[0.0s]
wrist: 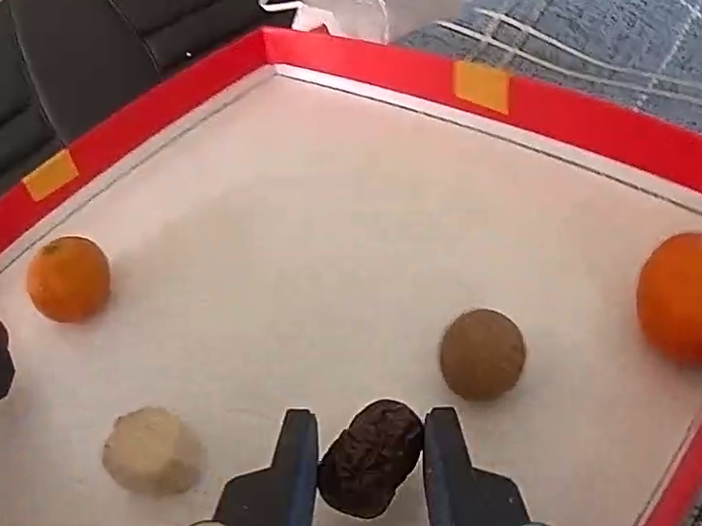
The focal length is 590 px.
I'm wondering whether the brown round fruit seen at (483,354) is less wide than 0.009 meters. Nope
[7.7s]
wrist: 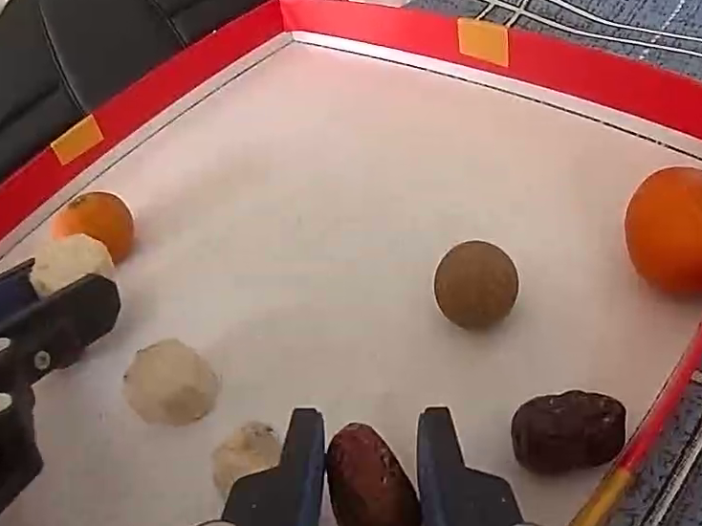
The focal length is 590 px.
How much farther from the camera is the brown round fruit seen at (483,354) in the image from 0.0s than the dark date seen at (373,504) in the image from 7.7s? 0.028 meters
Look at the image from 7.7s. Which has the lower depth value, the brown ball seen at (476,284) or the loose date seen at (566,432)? The loose date
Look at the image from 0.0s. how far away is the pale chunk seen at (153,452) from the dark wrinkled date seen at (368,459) 0.058 meters
